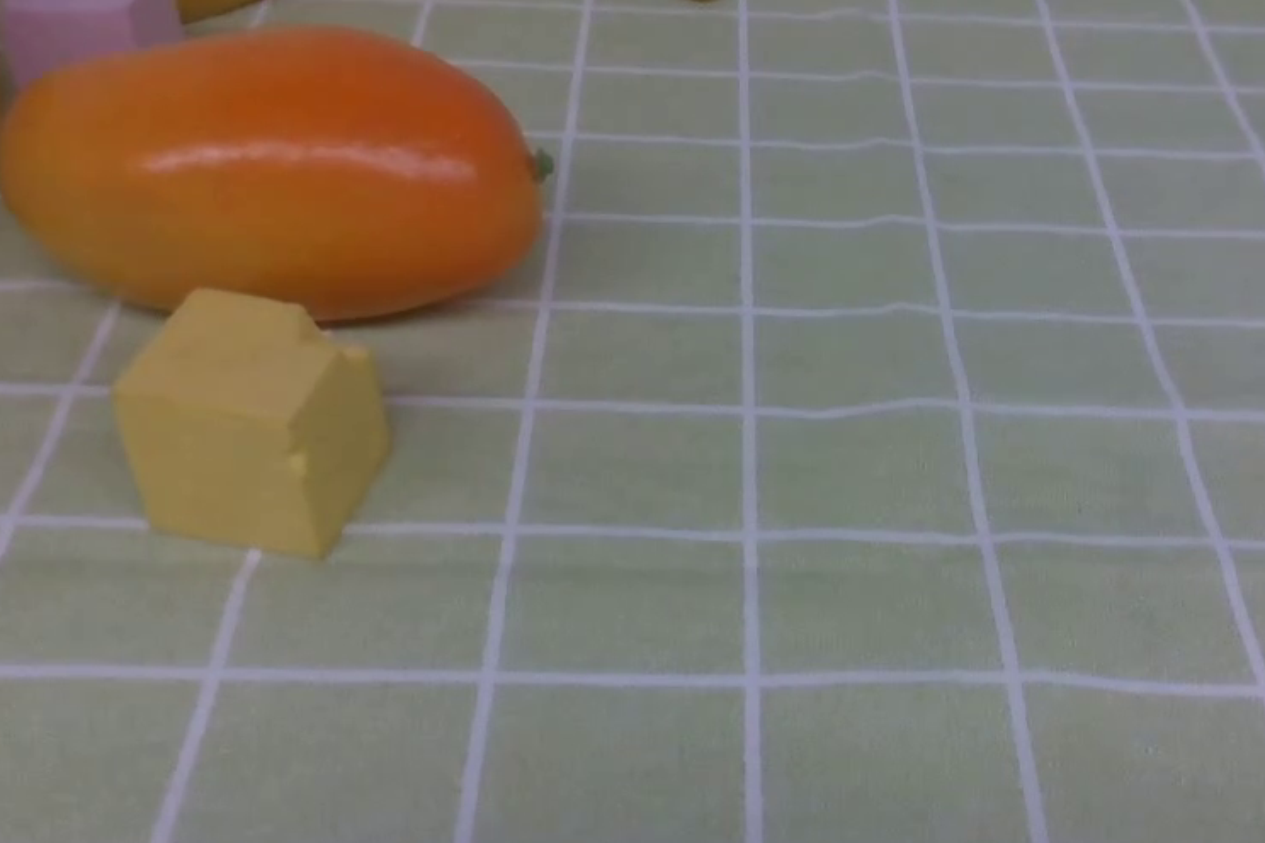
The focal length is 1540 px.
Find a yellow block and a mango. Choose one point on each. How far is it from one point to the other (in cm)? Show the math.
Yellow block: at (249, 425), depth ≈ 28.4 cm
Mango: at (276, 169), depth ≈ 32.7 cm
Difference across the image ≈ 5.9 cm
Depth difference = 32.7 − 28.4 = 4.3 cm
Straight-line distance = √(difference across the image² + depth difference²) = √(5.9² + 4.3²) = 7.3 cm
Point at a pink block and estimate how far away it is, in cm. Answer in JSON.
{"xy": [82, 9], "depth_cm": 38.8}
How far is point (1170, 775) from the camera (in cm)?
27.9
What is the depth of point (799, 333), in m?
0.366
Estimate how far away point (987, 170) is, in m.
0.420
